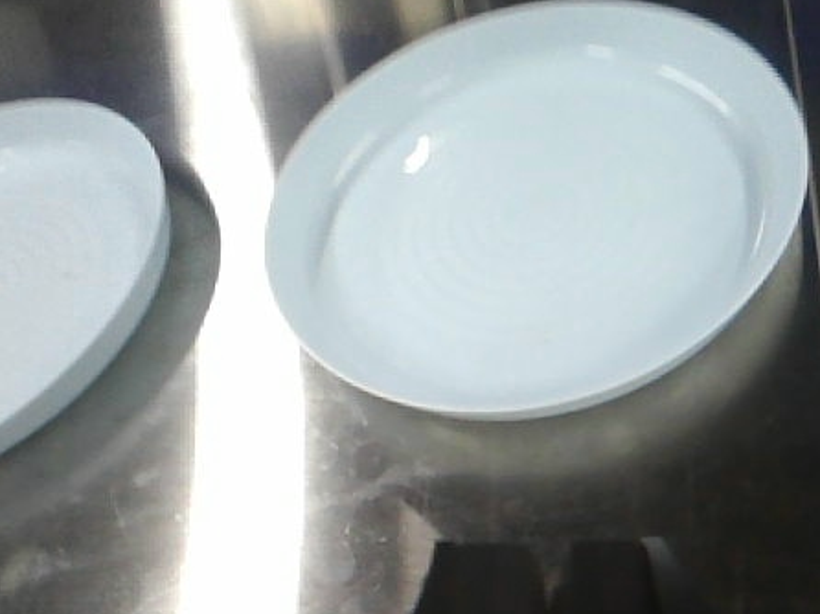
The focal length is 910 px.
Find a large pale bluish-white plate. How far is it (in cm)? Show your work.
Pixel: (537, 206)
Opposite edges: (271, 276), (804, 143)
Apparent span = √((804 − 271)² + (276 − 143)²) = 549 px
Actual span ≈ 17.9 cm
Distance = focal length × actual span / apparent span = 910 × 17.9 / 549 = 29.7 cm
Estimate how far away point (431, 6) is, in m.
0.405
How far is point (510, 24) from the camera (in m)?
0.357
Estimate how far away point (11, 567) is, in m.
0.278
